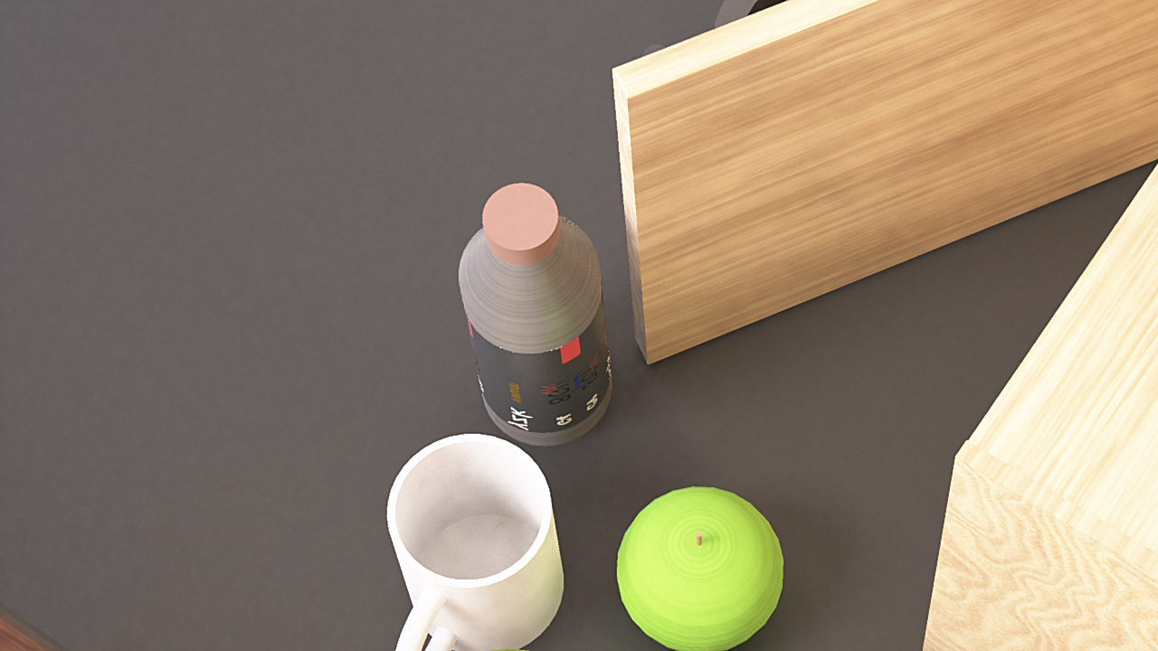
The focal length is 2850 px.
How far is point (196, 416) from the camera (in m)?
1.279
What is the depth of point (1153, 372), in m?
0.999
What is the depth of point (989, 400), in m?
1.261
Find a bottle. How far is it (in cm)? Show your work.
Location: (536, 318)
Edges: (468, 328), (602, 301)
Size in the image = √((602 − 468)² + (328 − 301)²) = 137 px
True size ≈ 5.7 cm
Distance = focal length × true size / size in the image = 2850 × 5.7 / 137 = 118.6 cm
